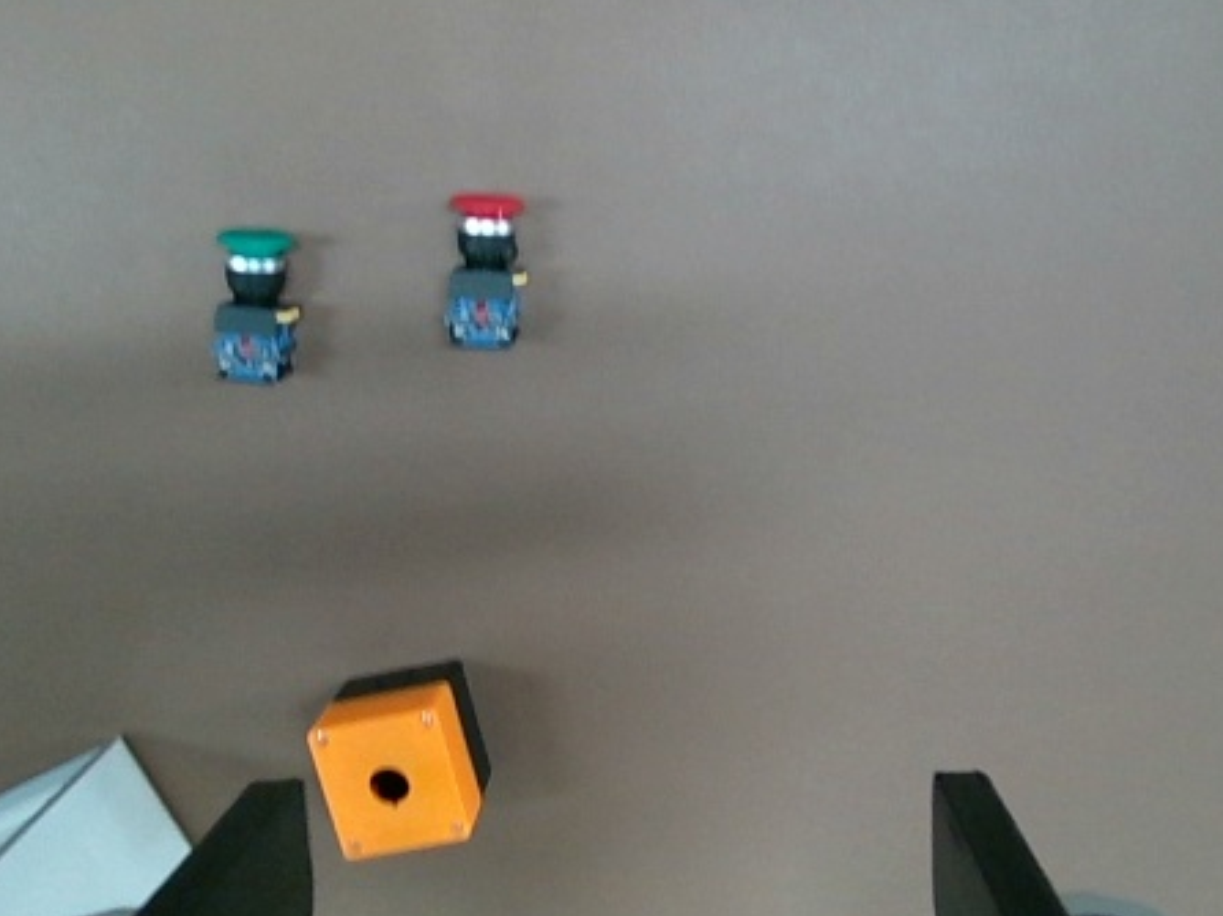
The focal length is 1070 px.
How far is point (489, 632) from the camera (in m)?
0.615
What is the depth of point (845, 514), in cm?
59.7
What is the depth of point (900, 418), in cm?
58.5
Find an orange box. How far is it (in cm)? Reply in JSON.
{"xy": [396, 744], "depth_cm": 56.3}
